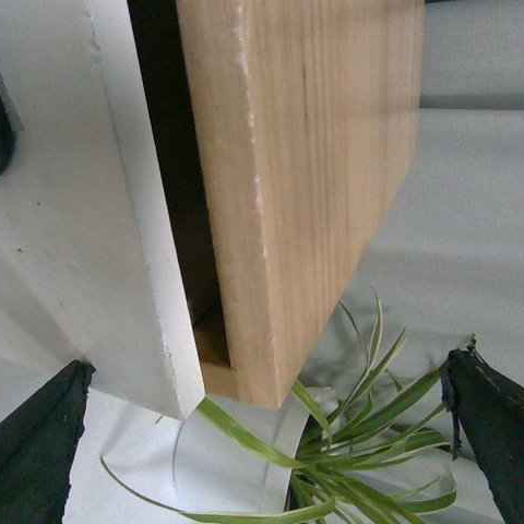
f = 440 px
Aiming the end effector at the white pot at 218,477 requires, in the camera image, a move down.
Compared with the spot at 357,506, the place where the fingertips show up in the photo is higher.
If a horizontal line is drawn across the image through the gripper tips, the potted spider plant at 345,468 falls below it.
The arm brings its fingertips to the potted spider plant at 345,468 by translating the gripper 12 cm to the right, 30 cm down and 19 cm forward.
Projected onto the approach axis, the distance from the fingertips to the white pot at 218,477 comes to 17 cm.
